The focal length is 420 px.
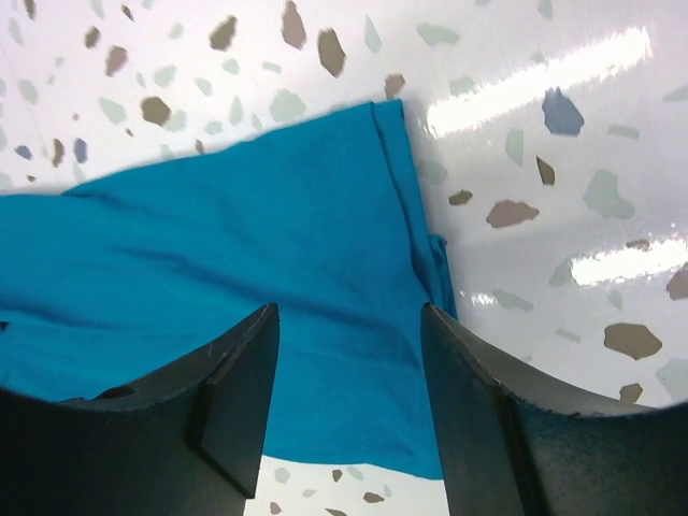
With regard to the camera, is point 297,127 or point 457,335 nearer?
point 457,335

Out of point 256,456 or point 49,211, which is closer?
point 256,456

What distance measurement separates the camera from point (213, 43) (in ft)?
0.704

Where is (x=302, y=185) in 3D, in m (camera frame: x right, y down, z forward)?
(-0.025, -0.040, 0.214)

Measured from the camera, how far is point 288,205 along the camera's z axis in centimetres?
22.0

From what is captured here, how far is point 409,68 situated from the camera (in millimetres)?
183

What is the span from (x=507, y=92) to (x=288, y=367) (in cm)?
18.2

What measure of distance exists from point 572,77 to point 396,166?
3.03 inches

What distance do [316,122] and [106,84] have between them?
0.142m

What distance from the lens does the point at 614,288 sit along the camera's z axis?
6.87 inches

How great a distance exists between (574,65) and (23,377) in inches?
17.91

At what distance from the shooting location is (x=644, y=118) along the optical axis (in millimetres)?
156

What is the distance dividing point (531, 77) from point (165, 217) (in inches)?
8.21

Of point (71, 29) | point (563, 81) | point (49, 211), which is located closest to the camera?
point (563, 81)

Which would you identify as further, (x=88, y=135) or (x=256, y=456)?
(x=88, y=135)

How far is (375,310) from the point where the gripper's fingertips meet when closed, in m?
0.069

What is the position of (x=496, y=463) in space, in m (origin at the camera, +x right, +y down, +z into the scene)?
(0.024, 0.034, 0.072)

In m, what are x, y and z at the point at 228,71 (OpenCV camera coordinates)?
(-0.064, -0.099, 0.216)

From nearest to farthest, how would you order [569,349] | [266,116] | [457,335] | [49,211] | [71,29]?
[457,335]
[569,349]
[266,116]
[71,29]
[49,211]

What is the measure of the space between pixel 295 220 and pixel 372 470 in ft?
0.498

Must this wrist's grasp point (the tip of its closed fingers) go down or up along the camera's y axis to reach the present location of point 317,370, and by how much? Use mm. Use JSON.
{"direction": "down", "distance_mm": 42}

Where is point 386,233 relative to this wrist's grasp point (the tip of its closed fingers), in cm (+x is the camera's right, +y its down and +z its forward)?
(1.8, -3.3, 5.5)

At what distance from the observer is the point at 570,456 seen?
0.172ft

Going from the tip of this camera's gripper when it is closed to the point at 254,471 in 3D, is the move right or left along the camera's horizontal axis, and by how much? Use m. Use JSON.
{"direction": "left", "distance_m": 0.025}

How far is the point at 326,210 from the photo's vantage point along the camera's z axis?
0.698 feet

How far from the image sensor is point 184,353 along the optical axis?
27.8 cm

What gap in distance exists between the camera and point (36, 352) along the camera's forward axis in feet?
1.128
